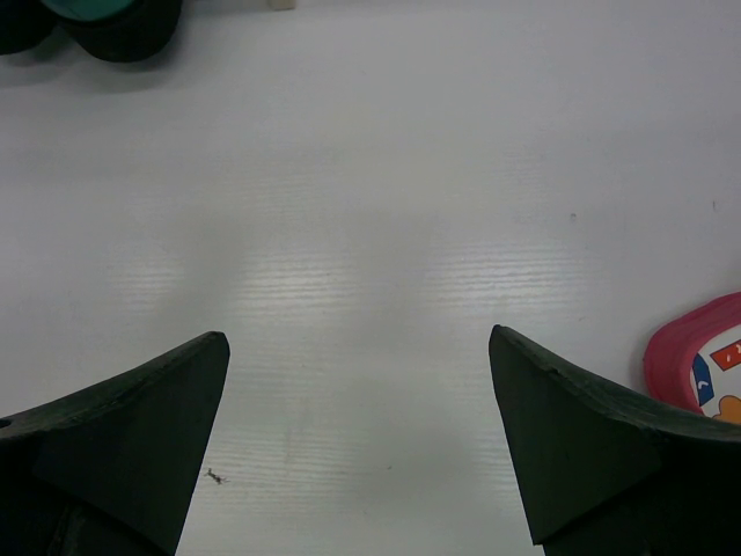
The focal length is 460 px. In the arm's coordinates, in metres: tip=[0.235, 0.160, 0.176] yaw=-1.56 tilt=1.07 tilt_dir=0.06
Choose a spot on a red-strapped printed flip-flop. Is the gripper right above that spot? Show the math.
Red-strapped printed flip-flop: at (692, 353)
Where the gripper would land: (387, 355)
Error right in the image ≈ 0.172 m
Error up in the image ≈ -0.003 m
Image right, in the arm's axes = (cos(yaw), sin(yaw)) = (cos(-1.56), sin(-1.56)) = (0.011, -1.000)
Image up, in the arm's axes = (-sin(yaw), cos(yaw)) = (1.000, 0.011)
Move = error right × image right + error up × image up = 0.172 × (0.011, -1.000) + (-0.003) × (1.000, 0.011) = (-0.001, -0.172) m
New position = tip + move = (0.235, 0.160) + (-0.001, -0.172) = (0.234, -0.012) m
Distance to move = √((-0.001)² + (-0.172)²) = 0.172 m
Lined up (within 0.02 m)? 0.172 ≥ 0.02, so no
